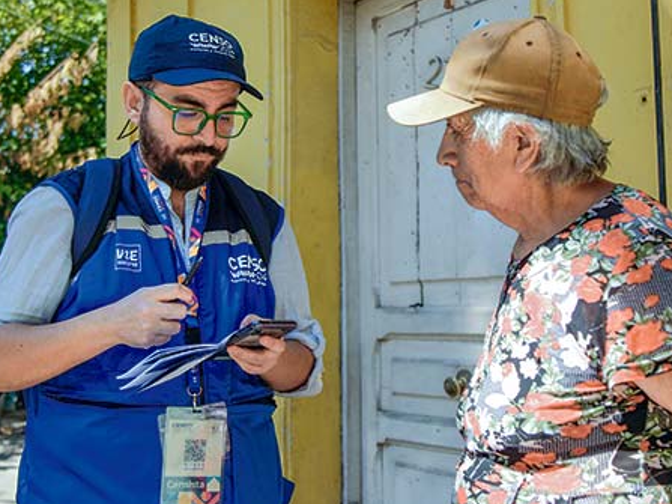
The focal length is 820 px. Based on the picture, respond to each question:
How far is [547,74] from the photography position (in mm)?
1470

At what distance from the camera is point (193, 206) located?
2000 mm

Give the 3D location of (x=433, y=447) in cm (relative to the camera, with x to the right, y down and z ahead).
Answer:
(38, 75, 315)

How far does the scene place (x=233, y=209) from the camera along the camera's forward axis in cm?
207

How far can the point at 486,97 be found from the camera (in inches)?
59.2

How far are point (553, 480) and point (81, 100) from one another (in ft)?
31.8

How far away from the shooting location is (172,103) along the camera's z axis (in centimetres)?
192

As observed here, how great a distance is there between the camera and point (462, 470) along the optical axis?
1.56 m

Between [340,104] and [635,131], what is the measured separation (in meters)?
1.62

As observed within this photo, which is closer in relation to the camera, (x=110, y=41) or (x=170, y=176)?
(x=170, y=176)

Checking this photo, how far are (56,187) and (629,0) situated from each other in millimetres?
1613

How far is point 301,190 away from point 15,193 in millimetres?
7831

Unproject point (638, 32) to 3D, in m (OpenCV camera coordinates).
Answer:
(0.83, -0.61, 2.25)

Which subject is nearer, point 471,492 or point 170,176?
point 471,492

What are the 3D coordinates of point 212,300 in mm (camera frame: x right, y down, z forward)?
(-284, 111, 1886)

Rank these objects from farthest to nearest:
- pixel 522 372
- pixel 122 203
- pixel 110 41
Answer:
1. pixel 110 41
2. pixel 122 203
3. pixel 522 372

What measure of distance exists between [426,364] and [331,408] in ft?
1.73

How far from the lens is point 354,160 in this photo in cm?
361

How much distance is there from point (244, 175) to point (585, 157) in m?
2.43

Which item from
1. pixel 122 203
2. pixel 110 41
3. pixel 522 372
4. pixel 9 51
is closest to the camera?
pixel 522 372

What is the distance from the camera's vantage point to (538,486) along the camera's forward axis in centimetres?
139

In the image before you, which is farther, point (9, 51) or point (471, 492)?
point (9, 51)

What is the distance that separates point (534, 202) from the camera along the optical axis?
1536 mm
